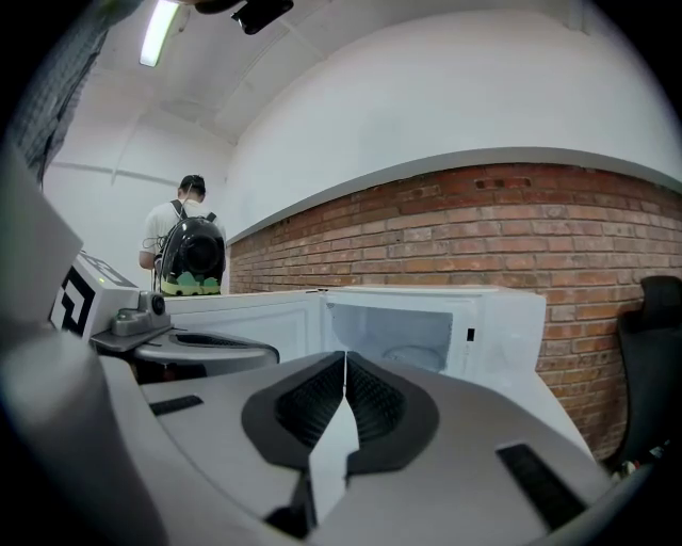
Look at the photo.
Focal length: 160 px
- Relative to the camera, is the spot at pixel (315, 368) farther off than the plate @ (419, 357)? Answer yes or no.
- No.
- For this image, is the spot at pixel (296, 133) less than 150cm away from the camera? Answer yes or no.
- Yes.
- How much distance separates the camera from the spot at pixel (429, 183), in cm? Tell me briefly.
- From the lens, the spot at pixel (429, 183) is about 56cm away.
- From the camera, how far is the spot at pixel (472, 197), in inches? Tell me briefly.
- In camera coordinates, the spot at pixel (472, 197) has a depth of 19in.
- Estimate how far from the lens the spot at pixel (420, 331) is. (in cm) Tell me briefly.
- In camera coordinates, the spot at pixel (420, 331) has a depth of 49cm.
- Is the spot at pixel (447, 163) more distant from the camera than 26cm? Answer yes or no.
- Yes.
